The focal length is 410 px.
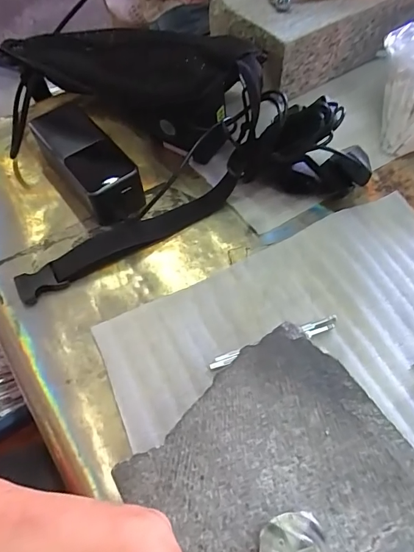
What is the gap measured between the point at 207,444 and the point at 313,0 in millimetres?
479

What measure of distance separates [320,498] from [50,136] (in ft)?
1.24

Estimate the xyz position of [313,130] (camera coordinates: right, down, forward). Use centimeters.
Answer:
(9.2, -12.6, 35.0)

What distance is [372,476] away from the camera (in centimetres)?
23.4

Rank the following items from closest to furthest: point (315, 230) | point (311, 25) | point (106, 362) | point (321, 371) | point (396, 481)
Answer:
1. point (396, 481)
2. point (321, 371)
3. point (106, 362)
4. point (315, 230)
5. point (311, 25)

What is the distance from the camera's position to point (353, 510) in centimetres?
22.7

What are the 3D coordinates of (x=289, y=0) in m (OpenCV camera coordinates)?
(0.092, -0.307, 0.444)

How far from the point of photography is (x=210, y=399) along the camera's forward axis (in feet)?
0.85

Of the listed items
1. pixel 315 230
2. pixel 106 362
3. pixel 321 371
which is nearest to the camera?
pixel 321 371

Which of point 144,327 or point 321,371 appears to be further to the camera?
point 144,327

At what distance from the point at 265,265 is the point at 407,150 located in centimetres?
21.1

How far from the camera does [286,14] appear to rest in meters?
0.44

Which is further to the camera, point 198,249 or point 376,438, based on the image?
point 198,249

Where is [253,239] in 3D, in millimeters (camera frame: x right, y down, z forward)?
(44, -35, 386)

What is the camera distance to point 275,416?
0.830 ft

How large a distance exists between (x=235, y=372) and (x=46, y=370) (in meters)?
0.16

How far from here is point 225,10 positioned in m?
0.45

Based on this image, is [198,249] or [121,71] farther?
[121,71]

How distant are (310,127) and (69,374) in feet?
0.93

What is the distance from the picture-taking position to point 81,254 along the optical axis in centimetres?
37.0

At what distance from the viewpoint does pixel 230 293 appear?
35.9 cm

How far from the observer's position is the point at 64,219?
41.1 cm

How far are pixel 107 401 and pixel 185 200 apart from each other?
20.1 centimetres
